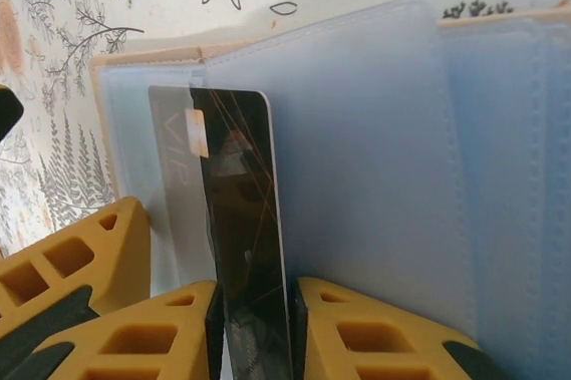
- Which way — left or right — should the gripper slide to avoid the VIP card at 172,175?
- right
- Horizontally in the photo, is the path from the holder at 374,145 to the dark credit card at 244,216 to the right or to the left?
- left
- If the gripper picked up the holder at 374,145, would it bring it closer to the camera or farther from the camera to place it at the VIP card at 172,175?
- farther
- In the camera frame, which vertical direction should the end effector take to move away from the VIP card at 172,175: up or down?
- down
